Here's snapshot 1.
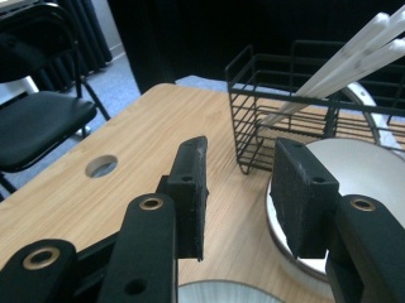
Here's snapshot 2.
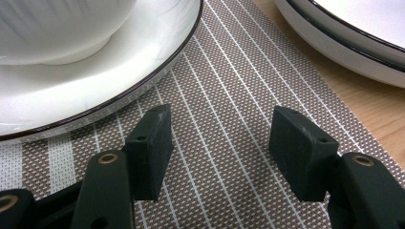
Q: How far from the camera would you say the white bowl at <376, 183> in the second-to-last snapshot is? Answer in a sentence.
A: The distance from the camera to the white bowl at <376, 183> in the second-to-last snapshot is 21.9 centimetres.
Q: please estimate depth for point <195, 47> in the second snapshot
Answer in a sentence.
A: From where the picture was taken, point <195, 47> in the second snapshot is about 14.3 centimetres away.
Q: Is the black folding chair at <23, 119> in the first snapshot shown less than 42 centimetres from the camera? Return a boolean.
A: false
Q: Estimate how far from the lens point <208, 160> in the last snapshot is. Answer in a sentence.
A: Relative to the camera, point <208, 160> in the last snapshot sits at a depth of 10.4 centimetres.
